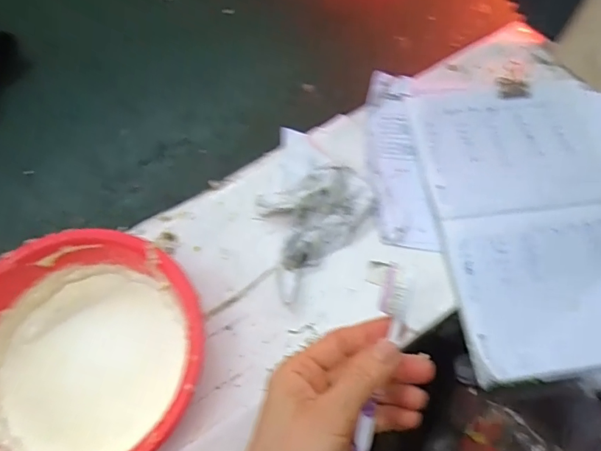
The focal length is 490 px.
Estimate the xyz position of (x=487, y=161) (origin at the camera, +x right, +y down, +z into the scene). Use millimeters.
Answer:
(200, -68, 518)

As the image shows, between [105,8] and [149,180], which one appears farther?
[105,8]

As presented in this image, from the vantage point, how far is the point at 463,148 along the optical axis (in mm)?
524

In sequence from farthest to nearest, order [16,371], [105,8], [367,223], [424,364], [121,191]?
[105,8] > [121,191] > [367,223] > [16,371] > [424,364]

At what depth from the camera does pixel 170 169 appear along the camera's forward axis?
55.7 cm

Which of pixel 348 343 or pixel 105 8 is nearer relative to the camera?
pixel 348 343

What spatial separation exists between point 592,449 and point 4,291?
527 millimetres

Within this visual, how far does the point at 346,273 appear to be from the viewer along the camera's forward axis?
470mm

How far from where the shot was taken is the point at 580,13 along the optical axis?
1.723 ft

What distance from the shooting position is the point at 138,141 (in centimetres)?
57.2

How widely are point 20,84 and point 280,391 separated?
52.6 cm

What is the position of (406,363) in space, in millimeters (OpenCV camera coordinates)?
(66, 86, 302)

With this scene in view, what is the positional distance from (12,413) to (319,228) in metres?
0.294

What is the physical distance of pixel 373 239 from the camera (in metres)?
0.480

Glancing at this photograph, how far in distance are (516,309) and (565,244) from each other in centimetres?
8.8

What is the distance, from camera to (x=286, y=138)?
52.9 centimetres

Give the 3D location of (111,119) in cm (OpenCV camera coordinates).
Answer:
(-22.5, -12.6, 58.8)

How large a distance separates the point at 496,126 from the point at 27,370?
51.1cm

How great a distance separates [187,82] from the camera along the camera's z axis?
24.57 inches

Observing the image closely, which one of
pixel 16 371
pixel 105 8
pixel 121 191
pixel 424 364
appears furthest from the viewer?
pixel 105 8

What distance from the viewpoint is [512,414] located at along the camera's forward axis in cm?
49.2

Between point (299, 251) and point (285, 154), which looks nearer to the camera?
point (299, 251)

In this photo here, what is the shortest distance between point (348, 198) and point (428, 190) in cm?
8.6
